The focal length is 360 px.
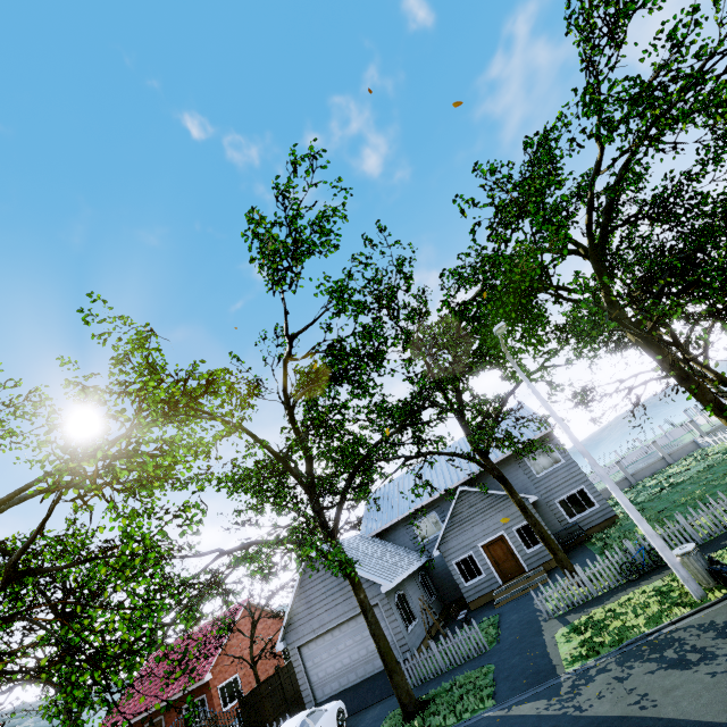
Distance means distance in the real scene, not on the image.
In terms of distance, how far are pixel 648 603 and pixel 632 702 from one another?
14.0ft

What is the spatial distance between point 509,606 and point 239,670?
20.3 m

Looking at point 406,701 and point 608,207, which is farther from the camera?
point 608,207

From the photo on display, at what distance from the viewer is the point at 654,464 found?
30781 millimetres

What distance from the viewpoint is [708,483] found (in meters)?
19.0

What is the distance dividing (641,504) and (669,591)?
13.8 meters

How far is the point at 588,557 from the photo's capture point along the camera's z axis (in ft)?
59.0

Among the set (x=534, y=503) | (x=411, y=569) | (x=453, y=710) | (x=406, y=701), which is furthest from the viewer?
(x=534, y=503)

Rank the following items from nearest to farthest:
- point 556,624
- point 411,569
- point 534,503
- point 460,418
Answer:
point 556,624, point 460,418, point 411,569, point 534,503

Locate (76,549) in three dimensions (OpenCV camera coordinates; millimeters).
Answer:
(-10073, 6522, 12766)

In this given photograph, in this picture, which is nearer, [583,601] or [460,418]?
[583,601]

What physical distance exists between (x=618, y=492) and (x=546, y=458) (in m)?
13.9

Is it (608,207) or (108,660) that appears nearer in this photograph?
(108,660)

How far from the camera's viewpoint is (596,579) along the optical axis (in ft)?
47.9

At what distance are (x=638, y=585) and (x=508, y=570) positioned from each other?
913cm

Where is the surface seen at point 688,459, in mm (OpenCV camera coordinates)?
(24859, 7332, 27766)

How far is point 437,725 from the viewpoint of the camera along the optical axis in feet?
35.1

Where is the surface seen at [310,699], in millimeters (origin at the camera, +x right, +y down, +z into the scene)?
(-2534, 16102, 17438)

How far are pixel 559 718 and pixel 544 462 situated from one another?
17.3 m

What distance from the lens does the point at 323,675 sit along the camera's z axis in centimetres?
1767

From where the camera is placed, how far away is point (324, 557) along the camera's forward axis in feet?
38.4

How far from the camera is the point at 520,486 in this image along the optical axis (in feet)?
78.2

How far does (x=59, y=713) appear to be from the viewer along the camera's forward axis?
9102mm
